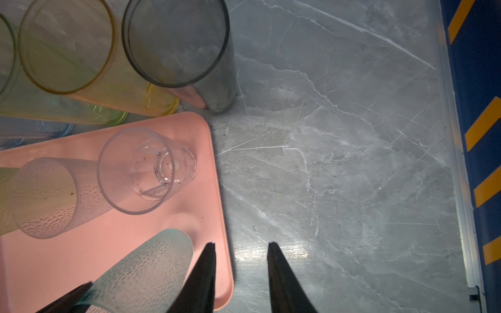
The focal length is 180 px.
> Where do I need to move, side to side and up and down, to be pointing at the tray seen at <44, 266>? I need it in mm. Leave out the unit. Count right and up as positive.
(-324, -191)
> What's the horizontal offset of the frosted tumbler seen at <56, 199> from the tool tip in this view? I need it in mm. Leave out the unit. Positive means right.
-193
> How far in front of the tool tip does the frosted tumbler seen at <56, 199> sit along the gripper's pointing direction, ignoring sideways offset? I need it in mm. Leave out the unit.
75
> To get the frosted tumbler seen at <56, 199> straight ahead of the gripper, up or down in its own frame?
down
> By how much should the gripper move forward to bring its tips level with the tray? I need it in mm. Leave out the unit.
110
